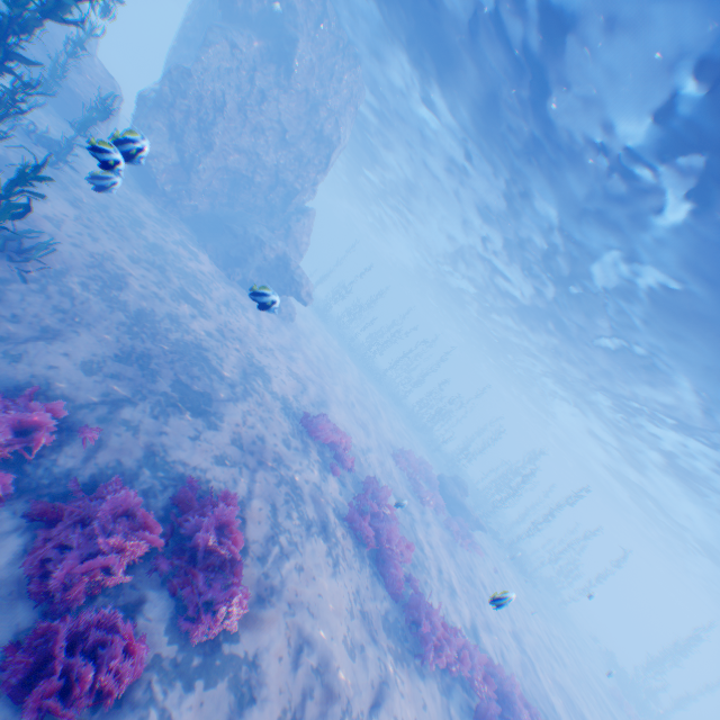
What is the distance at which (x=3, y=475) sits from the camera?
491 centimetres

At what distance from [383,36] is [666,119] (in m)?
12.8

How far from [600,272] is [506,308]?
13806 millimetres

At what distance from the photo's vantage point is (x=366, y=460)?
16.0 m

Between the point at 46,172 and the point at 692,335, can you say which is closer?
the point at 46,172

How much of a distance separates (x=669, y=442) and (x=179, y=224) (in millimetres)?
30134

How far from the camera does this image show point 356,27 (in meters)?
17.1

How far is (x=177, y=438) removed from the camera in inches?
301

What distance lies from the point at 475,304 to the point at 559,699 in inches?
1142

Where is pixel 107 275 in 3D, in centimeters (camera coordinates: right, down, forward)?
(-682, -229, 973)

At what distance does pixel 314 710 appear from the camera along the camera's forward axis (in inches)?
211

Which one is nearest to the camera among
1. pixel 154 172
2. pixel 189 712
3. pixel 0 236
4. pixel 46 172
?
pixel 189 712

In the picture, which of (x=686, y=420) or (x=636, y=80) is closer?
(x=636, y=80)

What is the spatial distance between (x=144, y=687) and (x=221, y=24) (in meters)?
23.4

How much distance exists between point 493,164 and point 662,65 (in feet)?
27.4

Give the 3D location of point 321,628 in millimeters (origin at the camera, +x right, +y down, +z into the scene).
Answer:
(-718, 4964, 6660)

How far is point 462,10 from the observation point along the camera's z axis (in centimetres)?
1120

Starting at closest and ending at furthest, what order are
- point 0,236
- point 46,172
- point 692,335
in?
point 0,236 → point 46,172 → point 692,335

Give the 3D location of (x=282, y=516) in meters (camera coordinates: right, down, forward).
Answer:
(-1.74, 3.55, 8.15)

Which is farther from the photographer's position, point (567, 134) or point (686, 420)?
point (686, 420)

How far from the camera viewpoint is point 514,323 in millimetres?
29750

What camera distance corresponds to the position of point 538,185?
562 inches

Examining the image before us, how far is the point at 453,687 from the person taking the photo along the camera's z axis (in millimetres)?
8883
